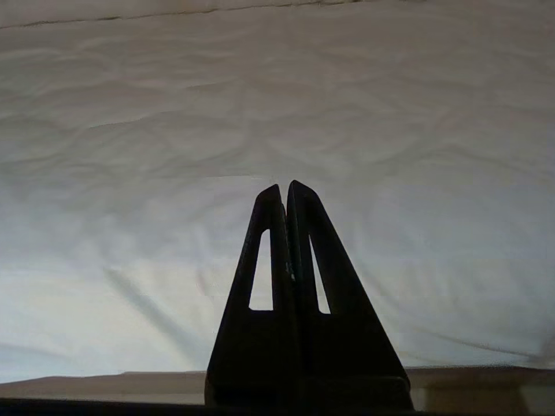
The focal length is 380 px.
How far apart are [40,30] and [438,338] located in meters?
1.188

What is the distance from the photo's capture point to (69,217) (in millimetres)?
468

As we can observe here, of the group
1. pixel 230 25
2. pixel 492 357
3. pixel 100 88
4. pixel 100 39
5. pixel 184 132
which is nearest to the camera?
pixel 492 357

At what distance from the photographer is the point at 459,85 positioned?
0.739m

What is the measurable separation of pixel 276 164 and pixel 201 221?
142 mm

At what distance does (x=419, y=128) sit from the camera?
0.621 m

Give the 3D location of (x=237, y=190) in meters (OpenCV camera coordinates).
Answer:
(-0.054, -0.022, 0.495)

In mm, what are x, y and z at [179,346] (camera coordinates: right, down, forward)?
(-131, 185, 491)

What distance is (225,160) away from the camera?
54.6cm

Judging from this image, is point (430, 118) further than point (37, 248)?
Yes

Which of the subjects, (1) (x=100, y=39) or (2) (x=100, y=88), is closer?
(2) (x=100, y=88)

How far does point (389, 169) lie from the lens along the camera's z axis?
1.775ft

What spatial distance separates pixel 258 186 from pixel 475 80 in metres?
0.529

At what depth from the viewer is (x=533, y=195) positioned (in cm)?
50.1

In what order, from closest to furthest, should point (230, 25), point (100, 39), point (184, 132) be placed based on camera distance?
point (184, 132), point (100, 39), point (230, 25)

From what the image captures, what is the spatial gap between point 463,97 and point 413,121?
143 millimetres

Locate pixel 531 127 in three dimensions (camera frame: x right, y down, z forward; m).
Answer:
(0.400, -0.127, 0.621)

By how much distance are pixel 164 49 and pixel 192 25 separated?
17.4 centimetres

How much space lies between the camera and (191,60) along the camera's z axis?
2.751 ft

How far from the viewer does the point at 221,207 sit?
0.477 m

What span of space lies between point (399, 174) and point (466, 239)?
122 millimetres

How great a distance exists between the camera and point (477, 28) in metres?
0.967

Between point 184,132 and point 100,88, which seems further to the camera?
point 100,88
